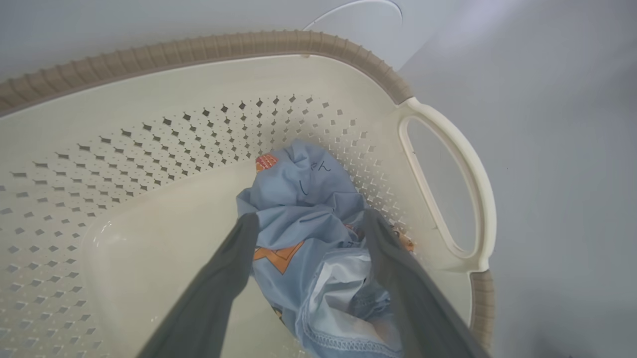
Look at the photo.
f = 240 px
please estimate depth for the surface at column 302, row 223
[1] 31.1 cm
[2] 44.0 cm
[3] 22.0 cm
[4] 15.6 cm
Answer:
[4] 15.6 cm
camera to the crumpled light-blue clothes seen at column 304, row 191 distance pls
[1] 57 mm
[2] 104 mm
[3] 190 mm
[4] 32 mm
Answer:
[3] 190 mm
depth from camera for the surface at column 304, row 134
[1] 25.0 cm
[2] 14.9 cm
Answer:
[1] 25.0 cm
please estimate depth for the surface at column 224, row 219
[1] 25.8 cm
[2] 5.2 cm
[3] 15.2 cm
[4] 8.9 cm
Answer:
[1] 25.8 cm
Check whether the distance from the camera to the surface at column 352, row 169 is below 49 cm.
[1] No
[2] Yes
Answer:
[2] Yes
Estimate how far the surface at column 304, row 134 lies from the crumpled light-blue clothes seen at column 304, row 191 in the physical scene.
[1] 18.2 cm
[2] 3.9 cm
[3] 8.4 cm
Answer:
[3] 8.4 cm
